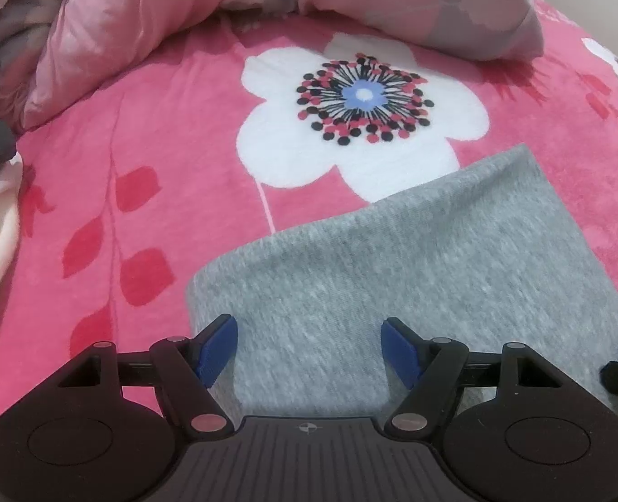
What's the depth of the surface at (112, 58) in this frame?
Roughly 33.1 centimetres

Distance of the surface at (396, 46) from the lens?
Roughly 33.1 centimetres

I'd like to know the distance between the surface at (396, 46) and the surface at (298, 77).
Roughly 12.7 centimetres

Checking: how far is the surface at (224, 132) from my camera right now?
Roughly 28.5 centimetres

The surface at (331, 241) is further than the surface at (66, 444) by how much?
Roughly 10.7 centimetres

